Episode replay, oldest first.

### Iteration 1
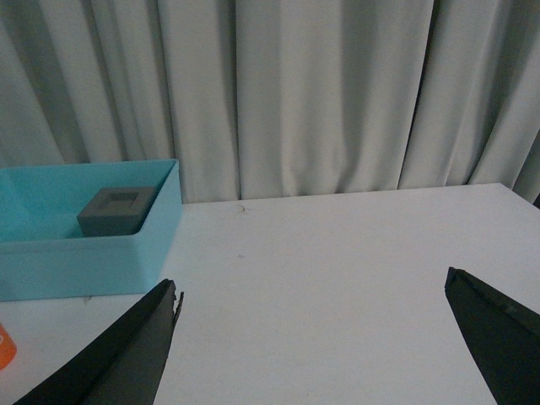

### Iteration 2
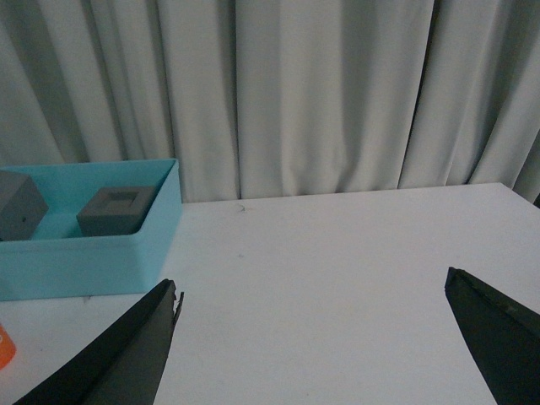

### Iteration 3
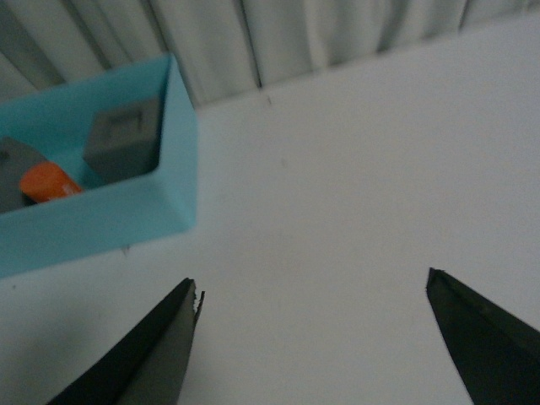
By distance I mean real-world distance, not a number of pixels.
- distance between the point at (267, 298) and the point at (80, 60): 411 millimeters.
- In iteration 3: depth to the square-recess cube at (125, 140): 388 millimeters.
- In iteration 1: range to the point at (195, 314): 432 millimeters.
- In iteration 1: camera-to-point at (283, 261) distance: 516 millimeters.
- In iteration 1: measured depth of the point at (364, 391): 339 millimeters.
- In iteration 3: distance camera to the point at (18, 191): 408 millimeters.
